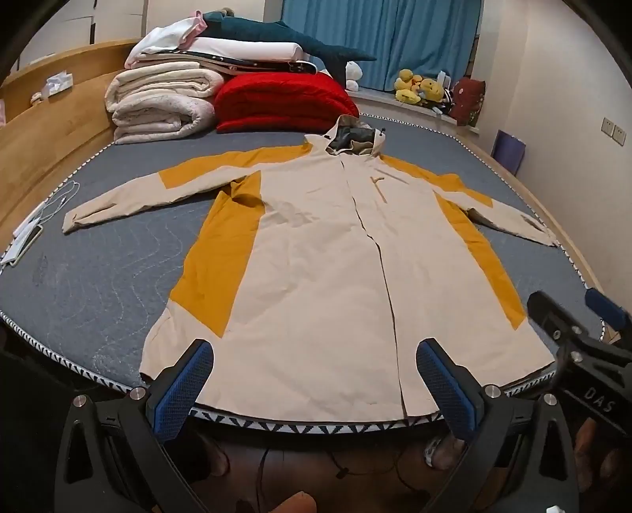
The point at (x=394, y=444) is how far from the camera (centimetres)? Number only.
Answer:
46.2
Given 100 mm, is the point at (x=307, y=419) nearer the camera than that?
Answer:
No
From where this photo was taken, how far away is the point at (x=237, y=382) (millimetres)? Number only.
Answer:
233
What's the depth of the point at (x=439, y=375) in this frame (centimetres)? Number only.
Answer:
8.6
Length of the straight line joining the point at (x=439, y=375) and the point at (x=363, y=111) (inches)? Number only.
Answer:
59.0
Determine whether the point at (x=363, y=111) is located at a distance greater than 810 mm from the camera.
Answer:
Yes
